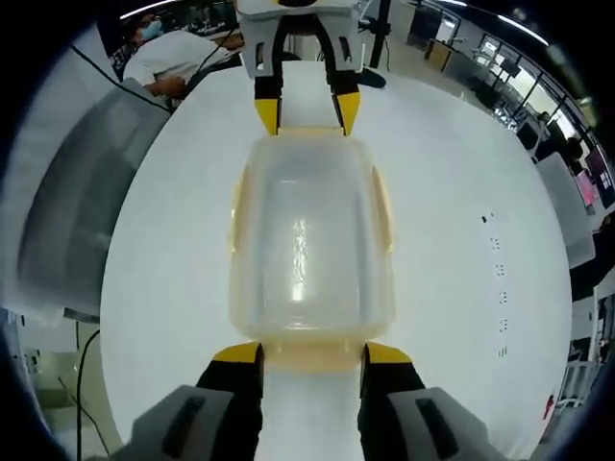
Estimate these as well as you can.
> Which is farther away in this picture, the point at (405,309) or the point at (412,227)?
The more distant is the point at (412,227).
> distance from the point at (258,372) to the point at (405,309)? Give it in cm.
roughly 16.8 cm
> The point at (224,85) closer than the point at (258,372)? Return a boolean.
false
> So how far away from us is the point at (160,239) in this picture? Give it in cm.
It's roughly 20.9 cm from the lens.
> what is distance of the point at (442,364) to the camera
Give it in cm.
I'd estimate 16.6 cm.
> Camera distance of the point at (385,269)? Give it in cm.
I'd say 20.3 cm.
